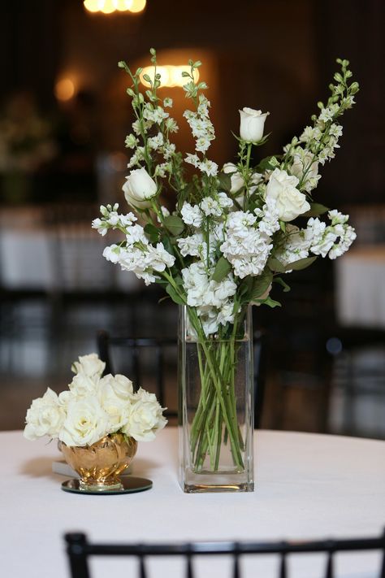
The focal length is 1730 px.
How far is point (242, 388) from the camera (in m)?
2.68
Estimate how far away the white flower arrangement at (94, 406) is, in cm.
267.9
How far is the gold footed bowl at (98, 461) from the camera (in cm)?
269.1
